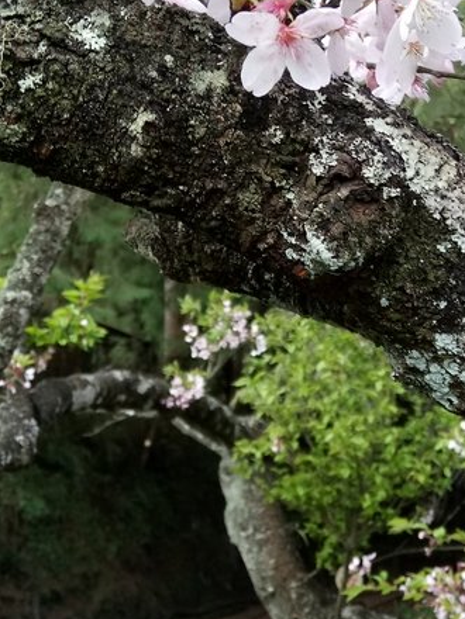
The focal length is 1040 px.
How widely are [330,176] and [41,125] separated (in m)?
0.28

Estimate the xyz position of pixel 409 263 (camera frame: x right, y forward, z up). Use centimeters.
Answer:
(18, 104, 5)

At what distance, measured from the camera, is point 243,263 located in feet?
3.50

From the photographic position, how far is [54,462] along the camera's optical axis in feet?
43.5

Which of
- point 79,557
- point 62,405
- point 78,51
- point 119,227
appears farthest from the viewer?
point 79,557

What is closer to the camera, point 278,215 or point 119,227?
point 278,215

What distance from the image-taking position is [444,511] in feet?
29.0

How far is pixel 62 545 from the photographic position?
42.5 feet

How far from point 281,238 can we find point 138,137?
6.6 inches

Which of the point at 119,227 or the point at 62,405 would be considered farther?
the point at 119,227

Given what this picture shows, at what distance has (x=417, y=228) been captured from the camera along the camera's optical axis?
1.04 metres

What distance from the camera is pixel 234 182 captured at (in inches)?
39.9

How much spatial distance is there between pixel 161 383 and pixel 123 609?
6.88 m

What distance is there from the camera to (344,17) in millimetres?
985

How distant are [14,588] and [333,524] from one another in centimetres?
624

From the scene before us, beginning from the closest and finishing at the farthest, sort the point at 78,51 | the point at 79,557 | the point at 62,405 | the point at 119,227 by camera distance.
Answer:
the point at 78,51 < the point at 62,405 < the point at 119,227 < the point at 79,557

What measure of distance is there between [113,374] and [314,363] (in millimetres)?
1637

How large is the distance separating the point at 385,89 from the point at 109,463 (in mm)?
13817

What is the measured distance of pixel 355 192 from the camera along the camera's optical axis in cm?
101

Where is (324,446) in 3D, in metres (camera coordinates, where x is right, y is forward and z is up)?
(0.60, 6.70, -0.89)

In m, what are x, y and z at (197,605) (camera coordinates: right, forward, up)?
(-0.51, 15.83, -4.49)

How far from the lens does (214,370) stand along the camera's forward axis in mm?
7482

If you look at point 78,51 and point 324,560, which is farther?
point 324,560
